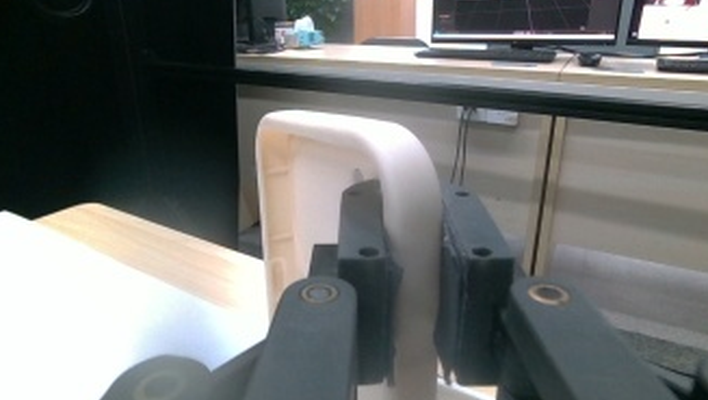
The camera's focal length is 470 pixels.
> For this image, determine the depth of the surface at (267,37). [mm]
2038 millimetres
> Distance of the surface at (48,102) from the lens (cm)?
140.6 centimetres
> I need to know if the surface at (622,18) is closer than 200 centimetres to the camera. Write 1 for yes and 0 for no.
1
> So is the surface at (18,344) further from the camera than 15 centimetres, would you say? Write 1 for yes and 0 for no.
1
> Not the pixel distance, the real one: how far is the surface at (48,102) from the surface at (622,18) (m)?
1.711 metres
